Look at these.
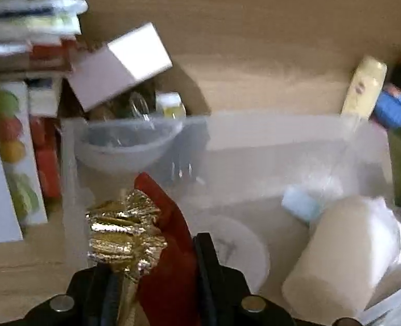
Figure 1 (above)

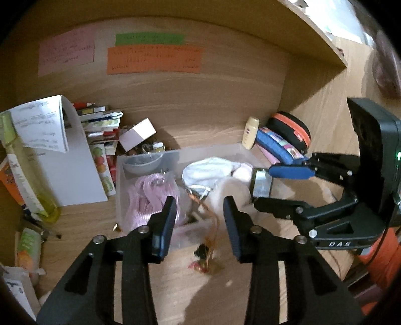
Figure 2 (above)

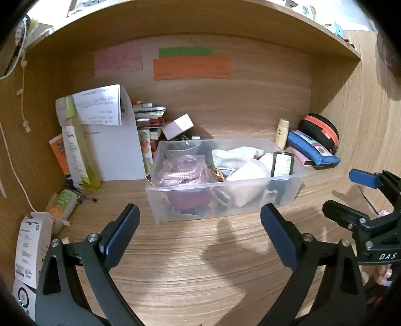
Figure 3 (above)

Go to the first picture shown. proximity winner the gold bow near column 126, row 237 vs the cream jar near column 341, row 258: gold bow
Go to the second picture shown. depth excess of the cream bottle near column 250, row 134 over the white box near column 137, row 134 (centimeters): 16.1
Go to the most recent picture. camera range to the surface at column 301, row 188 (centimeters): 28.8
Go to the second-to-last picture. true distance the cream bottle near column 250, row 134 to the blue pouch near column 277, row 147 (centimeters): 9.1
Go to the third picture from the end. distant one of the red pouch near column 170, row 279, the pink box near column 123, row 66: pink box
